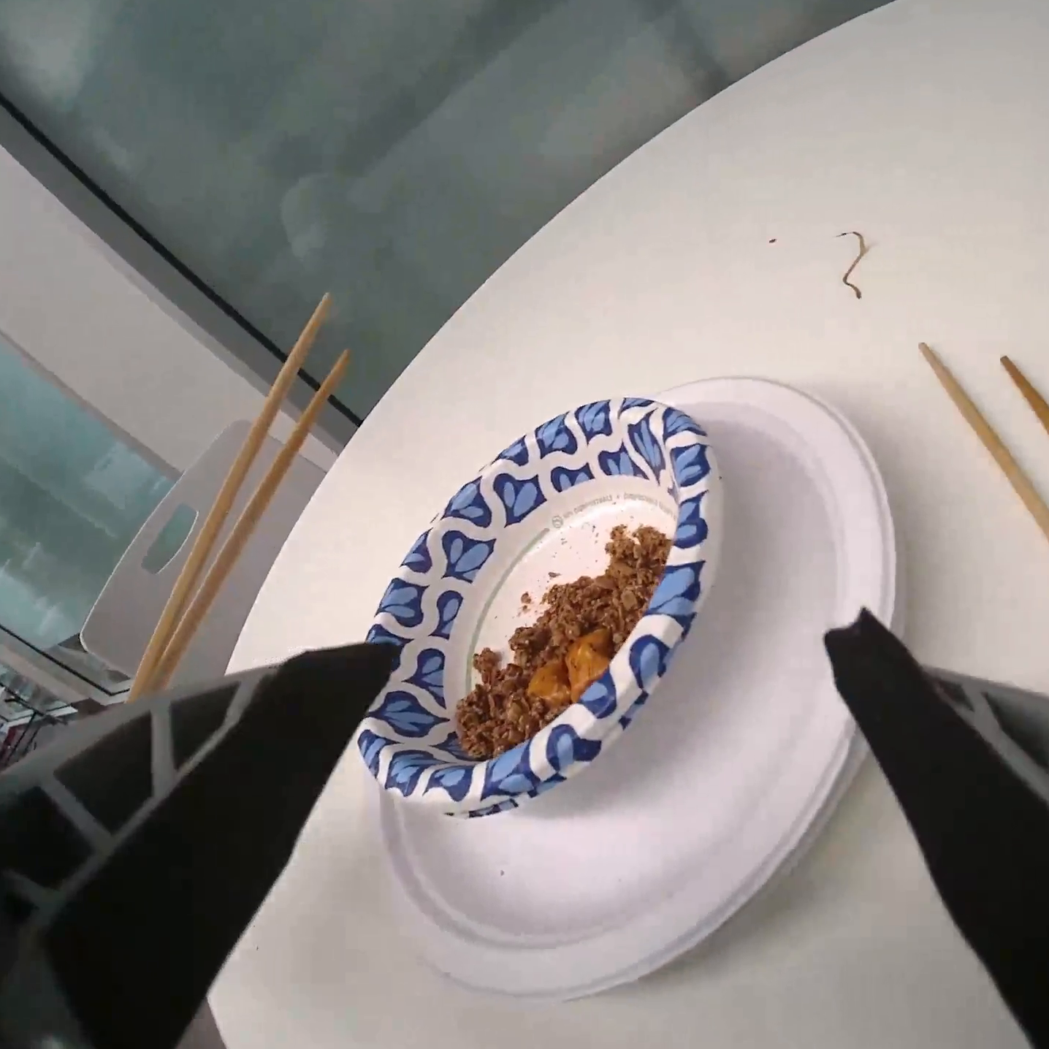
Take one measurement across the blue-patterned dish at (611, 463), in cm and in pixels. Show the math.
Physical size ≈ 16.9 cm
Opposite edges: (406, 799), (677, 410)
Size in the image = √((677 - 406)² + (799 - 410)²) = 474 px
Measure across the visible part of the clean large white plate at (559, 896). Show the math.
Physical size ≈ 21.7 cm
Opposite edges: (469, 984), (861, 441)
Size in the image = √((861 - 469)² + (984 - 441)²) = 670 px
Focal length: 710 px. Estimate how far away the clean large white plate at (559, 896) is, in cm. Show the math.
Distance from the camera = focal length × physical size / size in the image = 710 × 21.7 / 670 = 23.0 cm
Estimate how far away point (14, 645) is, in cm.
332.3
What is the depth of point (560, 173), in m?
0.974
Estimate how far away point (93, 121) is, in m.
1.015
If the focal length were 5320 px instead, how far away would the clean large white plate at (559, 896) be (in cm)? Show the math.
Distance from the camera = focal length × physical size / size in the image = 5320 × 21.7 / 670 = 172.3 cm
